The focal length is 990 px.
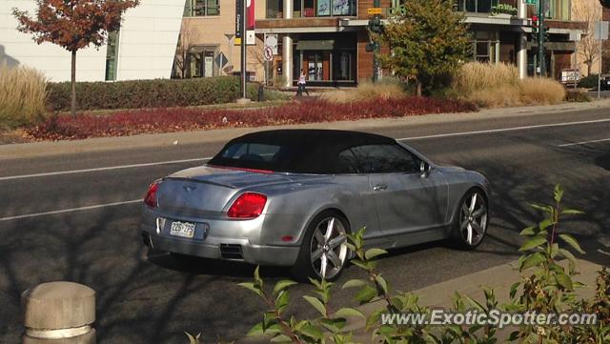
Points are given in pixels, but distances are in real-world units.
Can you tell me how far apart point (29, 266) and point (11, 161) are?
1226 centimetres

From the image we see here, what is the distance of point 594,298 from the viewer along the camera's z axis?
4914 millimetres

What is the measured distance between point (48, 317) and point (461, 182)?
23.1ft

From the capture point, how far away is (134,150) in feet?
78.1

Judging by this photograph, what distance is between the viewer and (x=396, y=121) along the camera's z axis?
106 feet

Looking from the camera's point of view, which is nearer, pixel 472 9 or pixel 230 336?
pixel 230 336

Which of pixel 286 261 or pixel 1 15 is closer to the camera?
pixel 286 261

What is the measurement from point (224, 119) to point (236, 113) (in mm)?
1305

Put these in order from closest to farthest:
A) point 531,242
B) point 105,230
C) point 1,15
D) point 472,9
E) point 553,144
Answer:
1. point 531,242
2. point 105,230
3. point 553,144
4. point 1,15
5. point 472,9

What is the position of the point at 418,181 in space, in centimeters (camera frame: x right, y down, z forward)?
(119, 10, 1033)

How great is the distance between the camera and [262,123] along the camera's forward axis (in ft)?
98.1

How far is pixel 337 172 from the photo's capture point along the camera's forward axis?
9.60m

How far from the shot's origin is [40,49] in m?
48.3

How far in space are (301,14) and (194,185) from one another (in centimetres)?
6703

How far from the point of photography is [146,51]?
53438mm

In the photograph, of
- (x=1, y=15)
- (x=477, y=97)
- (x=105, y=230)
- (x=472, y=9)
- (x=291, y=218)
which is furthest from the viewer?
(x=472, y=9)

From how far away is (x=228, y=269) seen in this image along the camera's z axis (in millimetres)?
9836

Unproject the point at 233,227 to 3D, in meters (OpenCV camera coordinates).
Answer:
(-0.64, 0.49, 8.74)

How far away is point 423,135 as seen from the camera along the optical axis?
87.7 ft

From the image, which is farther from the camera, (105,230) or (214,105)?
(214,105)

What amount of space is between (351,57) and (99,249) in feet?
207

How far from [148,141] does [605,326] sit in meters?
21.5

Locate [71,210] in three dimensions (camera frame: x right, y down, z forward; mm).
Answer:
(-3160, 515, 13305)
